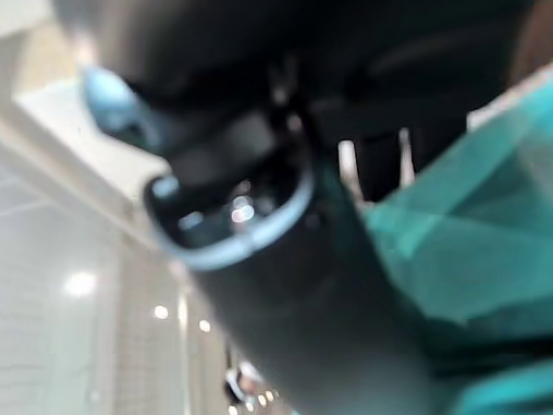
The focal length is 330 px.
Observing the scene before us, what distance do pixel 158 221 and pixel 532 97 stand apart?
0.097 metres

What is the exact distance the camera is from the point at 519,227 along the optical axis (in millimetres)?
79

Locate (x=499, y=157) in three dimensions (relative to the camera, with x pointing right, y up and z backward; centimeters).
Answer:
(5.8, 1.3, -8.3)

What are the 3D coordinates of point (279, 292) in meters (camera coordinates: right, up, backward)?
(0.001, -0.016, -0.061)

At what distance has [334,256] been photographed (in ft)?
0.199

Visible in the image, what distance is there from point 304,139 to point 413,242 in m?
0.045

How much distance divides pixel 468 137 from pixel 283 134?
0.058 meters

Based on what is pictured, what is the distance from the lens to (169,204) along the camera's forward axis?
0.207 ft

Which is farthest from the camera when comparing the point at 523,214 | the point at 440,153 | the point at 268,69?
the point at 440,153

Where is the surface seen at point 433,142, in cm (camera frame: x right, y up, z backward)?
(5.4, 2.2, -11.1)

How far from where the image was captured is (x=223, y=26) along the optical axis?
0.047 metres

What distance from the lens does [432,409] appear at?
7.4cm

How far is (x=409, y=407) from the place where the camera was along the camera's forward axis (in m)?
0.073

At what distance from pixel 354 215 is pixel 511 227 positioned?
0.046 m

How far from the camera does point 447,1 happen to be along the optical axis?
46 mm

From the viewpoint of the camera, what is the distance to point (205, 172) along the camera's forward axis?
61mm

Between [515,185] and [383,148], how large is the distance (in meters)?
0.044

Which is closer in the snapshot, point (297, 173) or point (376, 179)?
point (297, 173)

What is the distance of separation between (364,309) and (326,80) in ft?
0.145

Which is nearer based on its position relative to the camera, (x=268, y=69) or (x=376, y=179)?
(x=268, y=69)

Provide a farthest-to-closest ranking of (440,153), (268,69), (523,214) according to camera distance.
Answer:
(440,153)
(523,214)
(268,69)

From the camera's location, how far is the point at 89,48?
0.168 ft
